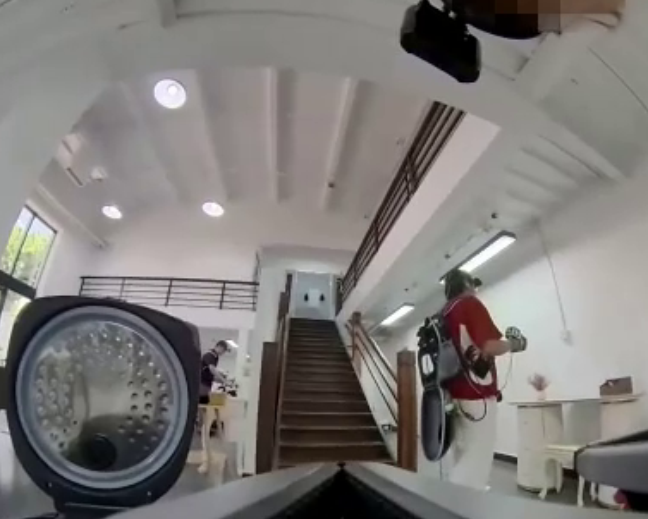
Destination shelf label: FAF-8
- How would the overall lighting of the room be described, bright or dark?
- Bright, with ceiling lights on.
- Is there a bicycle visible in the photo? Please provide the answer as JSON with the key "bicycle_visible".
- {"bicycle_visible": "no"}
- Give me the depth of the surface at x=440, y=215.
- around 7.5 feet
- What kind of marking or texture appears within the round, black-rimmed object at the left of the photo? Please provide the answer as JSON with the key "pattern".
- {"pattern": "many small light dots"}
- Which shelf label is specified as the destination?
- The specified destination shelf label is FAF-8.
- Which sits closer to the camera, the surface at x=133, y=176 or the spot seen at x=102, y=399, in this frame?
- the spot seen at x=102, y=399
